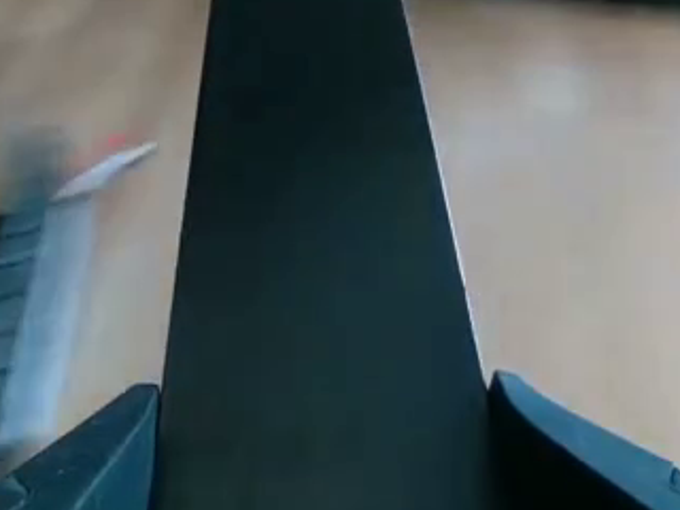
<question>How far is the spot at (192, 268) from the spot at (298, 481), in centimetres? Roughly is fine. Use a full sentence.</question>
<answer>A straight line from the spot at (192, 268) to the spot at (298, 481) would be 4 centimetres long.</answer>
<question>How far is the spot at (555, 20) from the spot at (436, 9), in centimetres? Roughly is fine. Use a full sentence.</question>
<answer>A straight line from the spot at (555, 20) to the spot at (436, 9) would be 7 centimetres long.</answer>
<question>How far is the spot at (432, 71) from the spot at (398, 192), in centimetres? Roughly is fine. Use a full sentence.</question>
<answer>A straight line from the spot at (432, 71) to the spot at (398, 192) would be 29 centimetres long.</answer>
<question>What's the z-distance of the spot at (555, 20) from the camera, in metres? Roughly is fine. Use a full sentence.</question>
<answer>In camera coordinates, the spot at (555, 20) has a depth of 0.44 metres.</answer>
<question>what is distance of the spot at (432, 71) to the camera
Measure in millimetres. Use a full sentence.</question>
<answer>The spot at (432, 71) has a depth from the camera of 392 millimetres.</answer>
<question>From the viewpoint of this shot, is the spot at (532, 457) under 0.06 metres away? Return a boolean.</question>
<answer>False</answer>
